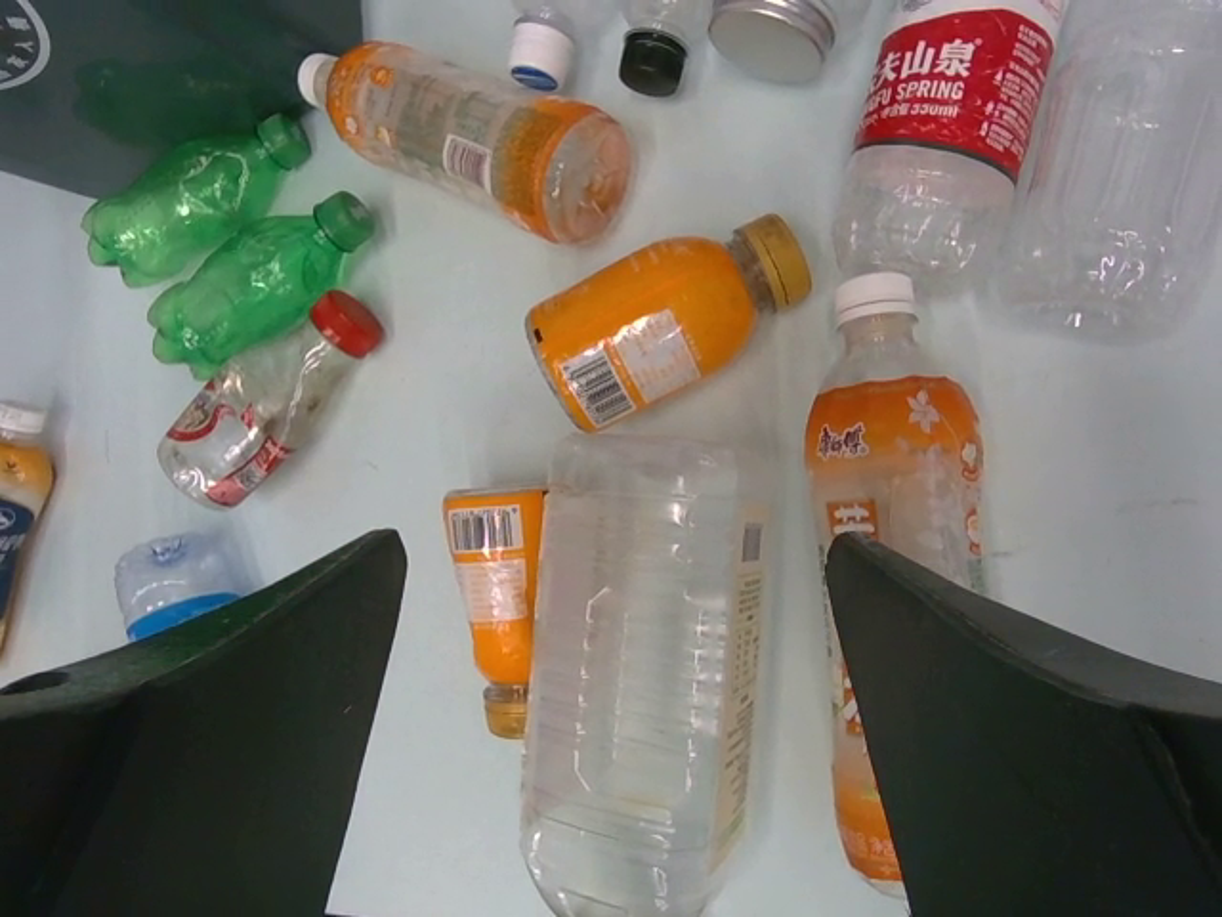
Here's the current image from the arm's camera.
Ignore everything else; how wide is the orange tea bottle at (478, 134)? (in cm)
About 5.7 centimeters.
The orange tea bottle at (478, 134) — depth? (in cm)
About 35.1 centimeters.
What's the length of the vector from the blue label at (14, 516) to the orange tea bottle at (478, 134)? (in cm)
About 48.2 centimeters.
